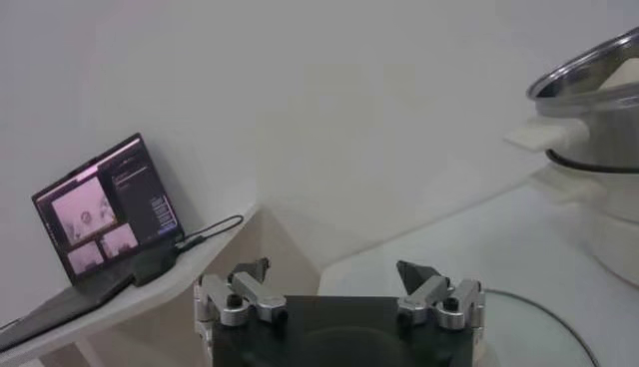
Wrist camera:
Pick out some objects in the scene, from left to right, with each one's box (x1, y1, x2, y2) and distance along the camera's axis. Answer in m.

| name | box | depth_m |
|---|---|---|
| black laptop | [0, 134, 184, 352] | 0.740 |
| black cable | [177, 214, 245, 254] | 0.588 |
| white electric cooking pot | [505, 28, 639, 284] | 0.280 |

